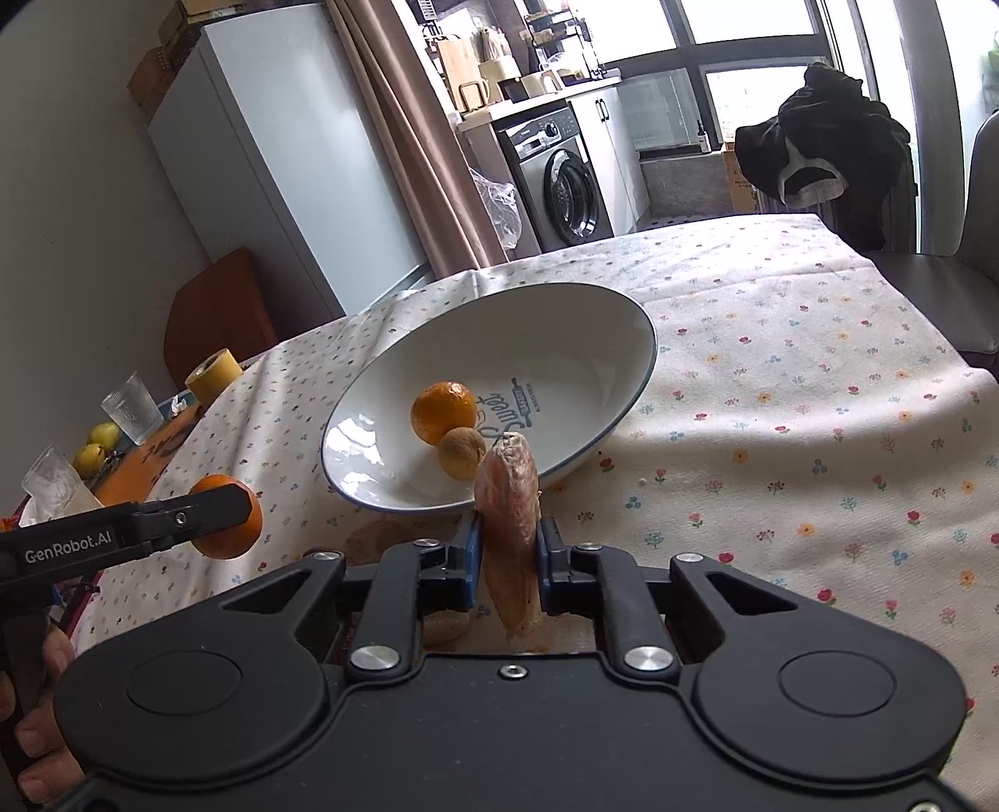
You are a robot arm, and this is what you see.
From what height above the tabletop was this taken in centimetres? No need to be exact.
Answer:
17 centimeters.
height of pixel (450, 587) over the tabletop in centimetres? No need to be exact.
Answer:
9 centimeters.
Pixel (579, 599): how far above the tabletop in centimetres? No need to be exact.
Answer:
8 centimeters.
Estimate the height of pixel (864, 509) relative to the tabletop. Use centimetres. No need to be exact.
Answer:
0 centimeters.
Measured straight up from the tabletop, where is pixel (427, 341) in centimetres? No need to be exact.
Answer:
3 centimeters.
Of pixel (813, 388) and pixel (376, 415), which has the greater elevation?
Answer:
Pixel (376, 415).
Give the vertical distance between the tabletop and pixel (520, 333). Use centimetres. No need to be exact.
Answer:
2 centimeters.
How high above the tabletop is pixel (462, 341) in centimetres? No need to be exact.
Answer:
2 centimeters.
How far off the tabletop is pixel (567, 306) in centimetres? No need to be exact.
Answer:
3 centimeters.
